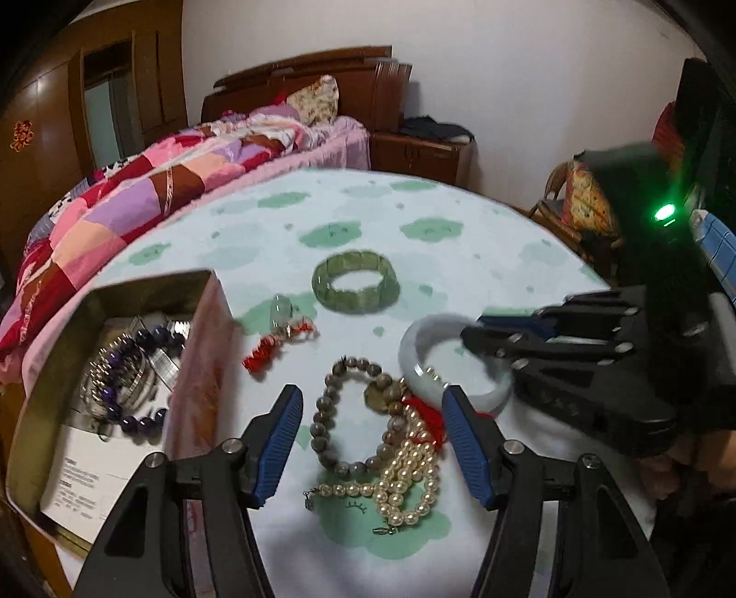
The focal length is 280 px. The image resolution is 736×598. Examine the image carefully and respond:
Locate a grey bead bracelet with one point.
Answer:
(338, 414)

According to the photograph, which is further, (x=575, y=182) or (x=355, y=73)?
(x=355, y=73)

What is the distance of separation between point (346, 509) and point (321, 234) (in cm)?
24.6

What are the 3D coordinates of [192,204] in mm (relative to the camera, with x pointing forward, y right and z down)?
(733, -576, -365)

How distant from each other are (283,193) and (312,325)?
0.250m

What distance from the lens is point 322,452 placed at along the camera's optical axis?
13.1 centimetres

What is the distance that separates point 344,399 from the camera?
6.17 inches

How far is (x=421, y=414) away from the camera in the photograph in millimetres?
138

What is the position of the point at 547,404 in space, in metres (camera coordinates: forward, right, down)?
(0.094, 0.071, 0.035)

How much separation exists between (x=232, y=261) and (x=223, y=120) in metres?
2.171

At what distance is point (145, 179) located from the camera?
626 millimetres

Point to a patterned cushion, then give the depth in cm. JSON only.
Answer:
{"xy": [584, 203], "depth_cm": 75.8}

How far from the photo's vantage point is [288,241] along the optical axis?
272 mm

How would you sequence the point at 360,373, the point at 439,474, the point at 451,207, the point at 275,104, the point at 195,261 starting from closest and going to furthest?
the point at 439,474 → the point at 360,373 → the point at 195,261 → the point at 451,207 → the point at 275,104

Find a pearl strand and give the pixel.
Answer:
(405, 479)

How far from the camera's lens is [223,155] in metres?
0.869

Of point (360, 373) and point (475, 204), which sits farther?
point (475, 204)

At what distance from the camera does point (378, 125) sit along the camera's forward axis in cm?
140.6

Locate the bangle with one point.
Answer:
(416,350)

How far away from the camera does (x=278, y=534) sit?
9.9 centimetres

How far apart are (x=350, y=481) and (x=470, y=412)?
0.072 metres
